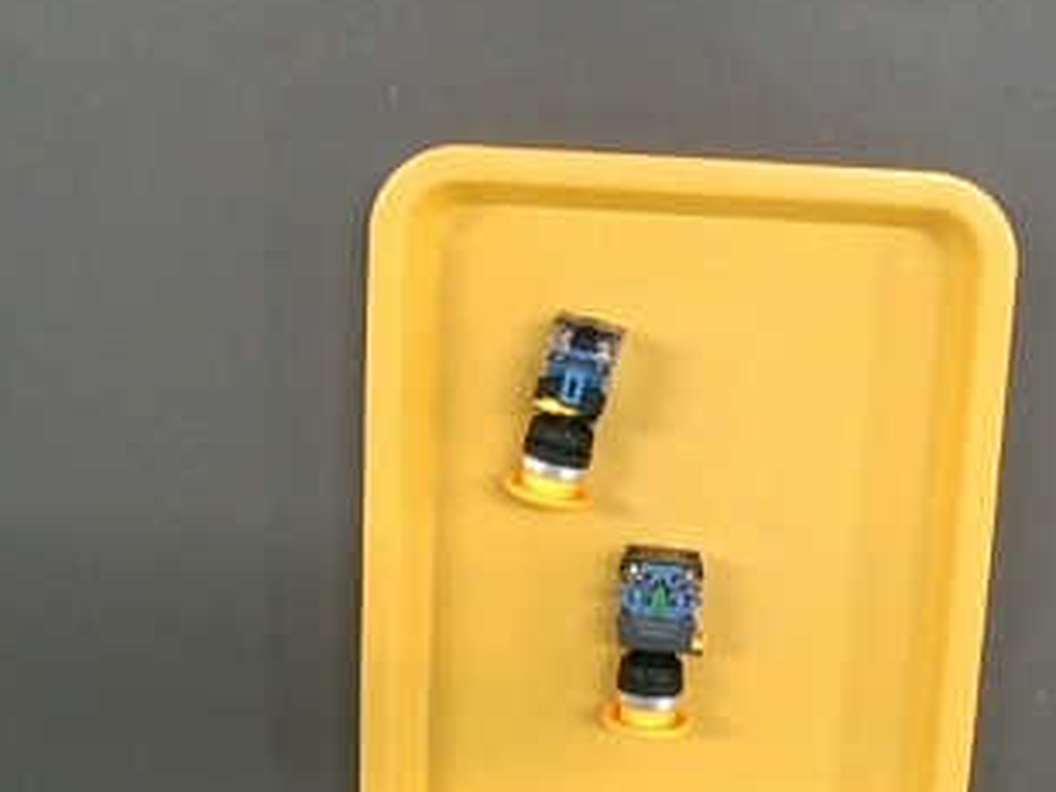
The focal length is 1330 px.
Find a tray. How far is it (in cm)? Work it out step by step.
Pixel: (797, 430)
Endpoints: (365, 522), (988, 556)
Size in the image = sqrt((988 - 365)^2 + (556 - 522)^2) = 624 px
Actual size ≈ 26.5 cm
Distance from the camera = focal length * actual size / size in the image = 1330 * 26.5 / 624 = 56.5 cm
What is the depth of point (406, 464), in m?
0.57
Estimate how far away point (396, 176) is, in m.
0.54
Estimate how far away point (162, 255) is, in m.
0.58
